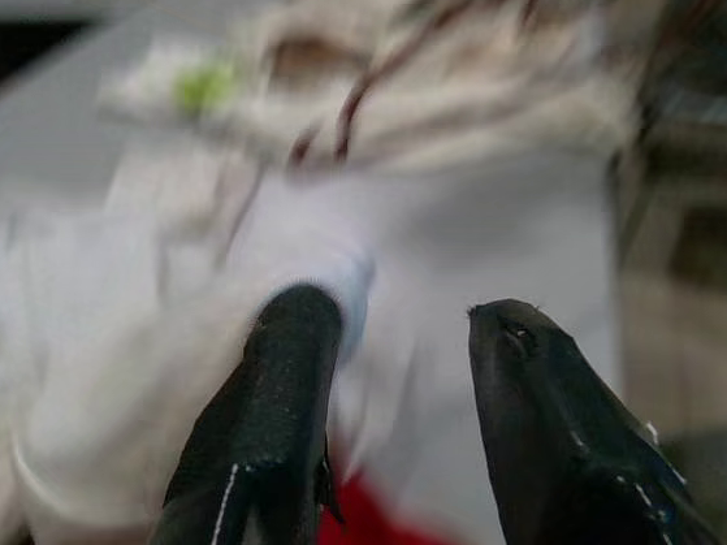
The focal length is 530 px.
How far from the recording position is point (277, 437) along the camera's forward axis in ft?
0.20

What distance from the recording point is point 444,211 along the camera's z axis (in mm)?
385

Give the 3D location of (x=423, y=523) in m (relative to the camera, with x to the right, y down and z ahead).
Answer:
(0.026, 0.112, 0.232)

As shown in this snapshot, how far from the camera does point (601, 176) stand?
0.44 meters

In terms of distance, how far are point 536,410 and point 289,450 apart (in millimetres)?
33

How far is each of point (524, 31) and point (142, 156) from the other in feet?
1.30

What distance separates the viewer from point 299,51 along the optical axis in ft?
1.62

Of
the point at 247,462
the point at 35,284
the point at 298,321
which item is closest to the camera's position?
the point at 247,462

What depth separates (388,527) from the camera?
8.22 inches

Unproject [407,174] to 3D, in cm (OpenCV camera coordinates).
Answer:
(3.5, -7.7, 41.9)

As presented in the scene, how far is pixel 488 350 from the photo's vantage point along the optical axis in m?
0.09

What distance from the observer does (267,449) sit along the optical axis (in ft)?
0.19

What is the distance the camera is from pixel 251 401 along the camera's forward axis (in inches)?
2.51

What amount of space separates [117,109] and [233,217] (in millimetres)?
245

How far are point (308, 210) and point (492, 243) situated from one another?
137mm

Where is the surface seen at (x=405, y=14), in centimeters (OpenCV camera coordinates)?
(5.1, -32.0, 65.3)

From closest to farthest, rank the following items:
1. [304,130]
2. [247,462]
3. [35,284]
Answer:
[247,462]
[35,284]
[304,130]

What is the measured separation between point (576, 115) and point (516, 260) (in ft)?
0.60

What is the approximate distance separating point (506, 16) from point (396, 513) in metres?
0.52

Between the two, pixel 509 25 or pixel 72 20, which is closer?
pixel 509 25

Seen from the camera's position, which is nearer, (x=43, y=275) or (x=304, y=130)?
(x=43, y=275)

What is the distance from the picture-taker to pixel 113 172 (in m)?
0.45
